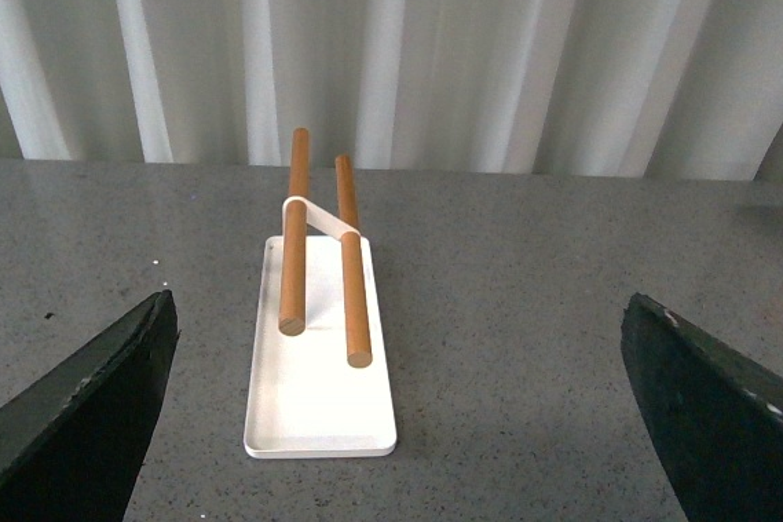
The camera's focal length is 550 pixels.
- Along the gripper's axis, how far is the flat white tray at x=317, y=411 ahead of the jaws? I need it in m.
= 0.192
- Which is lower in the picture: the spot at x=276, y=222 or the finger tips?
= the finger tips
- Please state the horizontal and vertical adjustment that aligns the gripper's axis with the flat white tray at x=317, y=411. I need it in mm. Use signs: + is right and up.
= -28, -264
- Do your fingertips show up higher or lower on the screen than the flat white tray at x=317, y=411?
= higher
